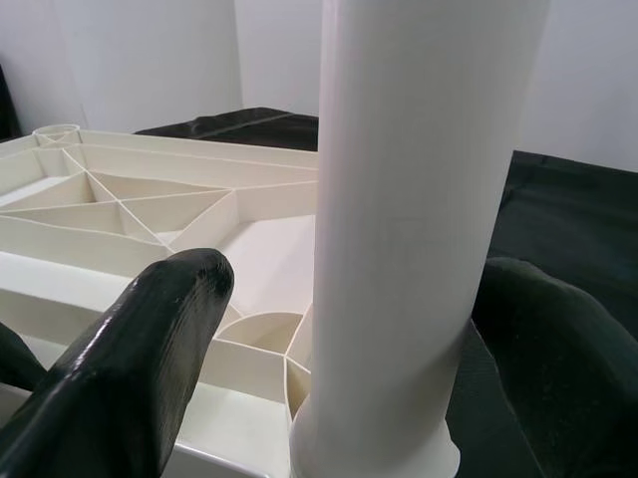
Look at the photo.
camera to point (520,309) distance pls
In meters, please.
The distance between the lens and point (520,309) is 0.074 meters.
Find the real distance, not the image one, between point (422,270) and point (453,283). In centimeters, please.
From point (422,270) to point (453,283) it is 0.8 centimeters.
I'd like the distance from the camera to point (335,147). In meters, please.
In this image, the depth of point (335,147) is roughly 0.066 meters.
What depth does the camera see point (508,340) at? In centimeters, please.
Seen from the camera, point (508,340) lies at a depth of 7.8 centimeters.
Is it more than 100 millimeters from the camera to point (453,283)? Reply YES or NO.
NO
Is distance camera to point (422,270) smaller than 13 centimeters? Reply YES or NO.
YES
